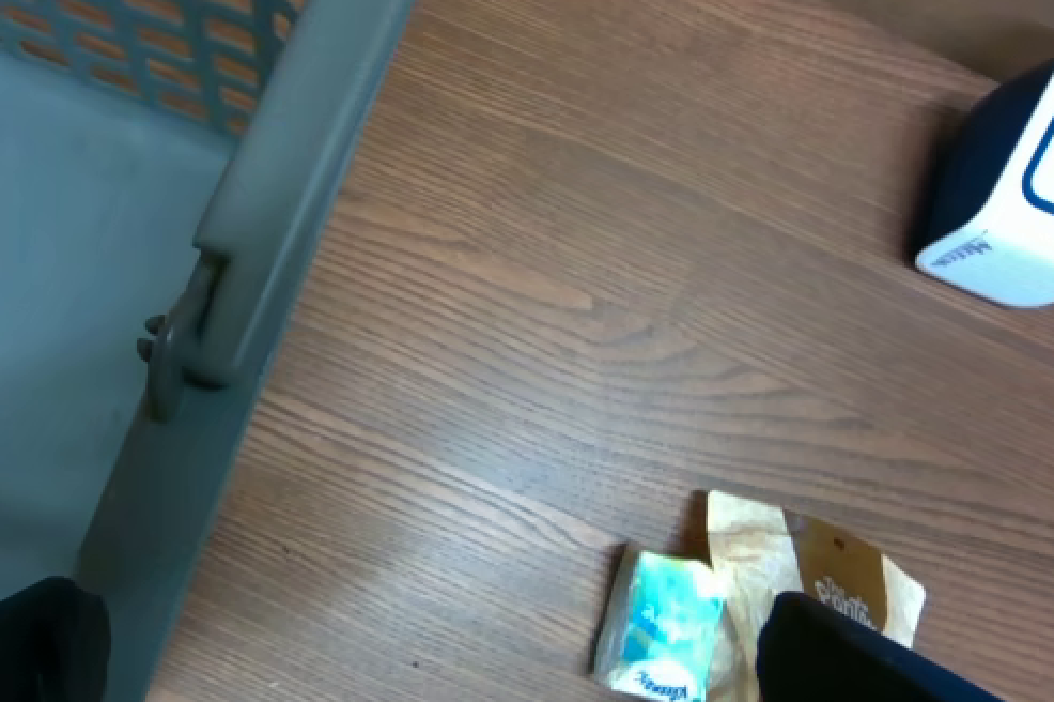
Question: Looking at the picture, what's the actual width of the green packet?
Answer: Looks like 5.5 cm.

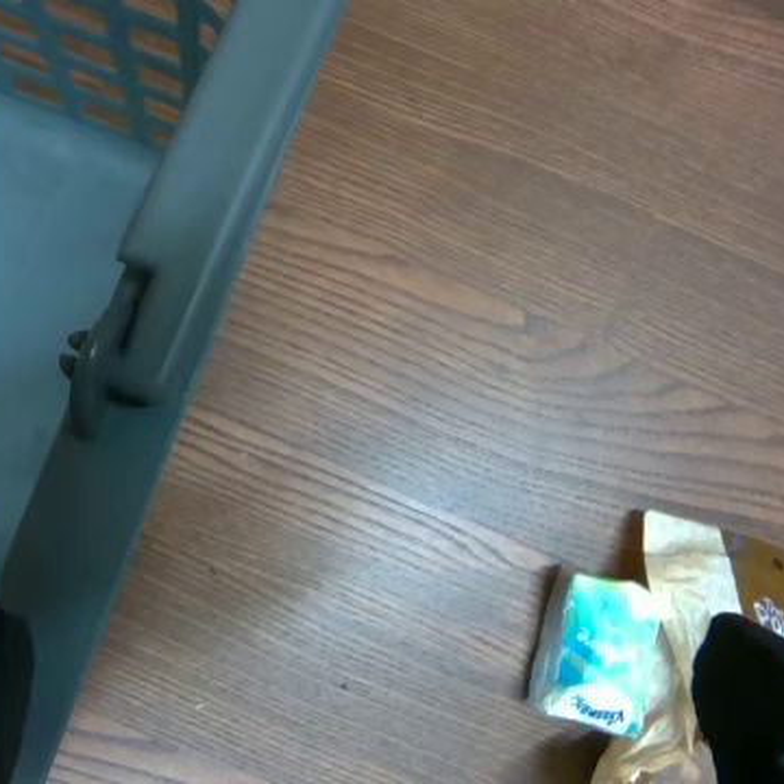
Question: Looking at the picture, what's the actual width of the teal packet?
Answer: Looks like 5.8 cm.

